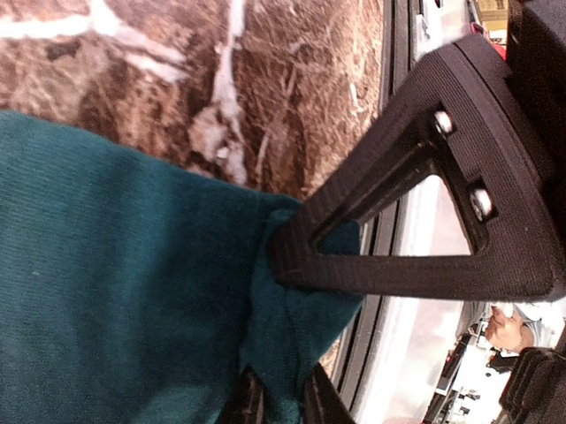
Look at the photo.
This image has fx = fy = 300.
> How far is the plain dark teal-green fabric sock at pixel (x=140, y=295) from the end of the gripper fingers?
about 5.3cm
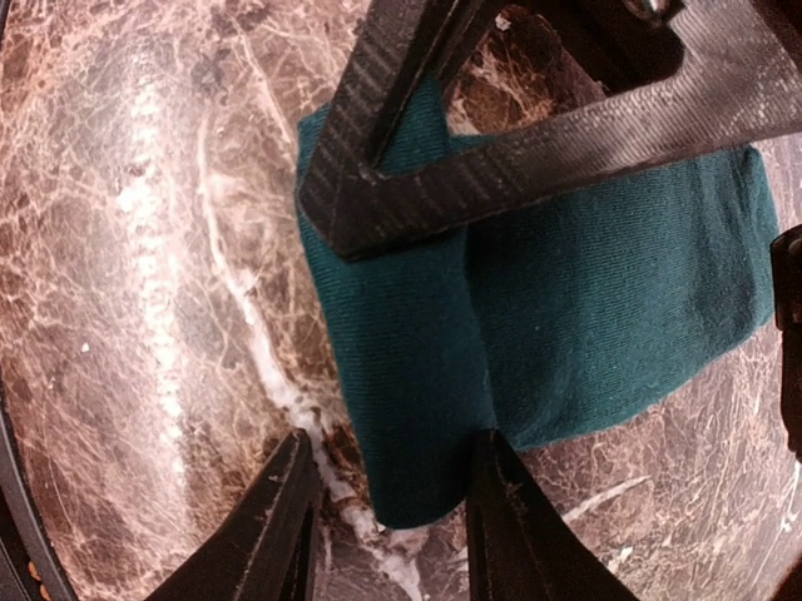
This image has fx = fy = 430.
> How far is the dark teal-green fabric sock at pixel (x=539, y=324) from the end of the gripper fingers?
about 4.7cm
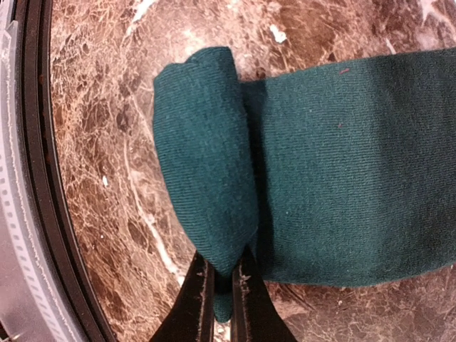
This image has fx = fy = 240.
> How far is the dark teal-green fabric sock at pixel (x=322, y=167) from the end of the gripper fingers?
about 4.6cm
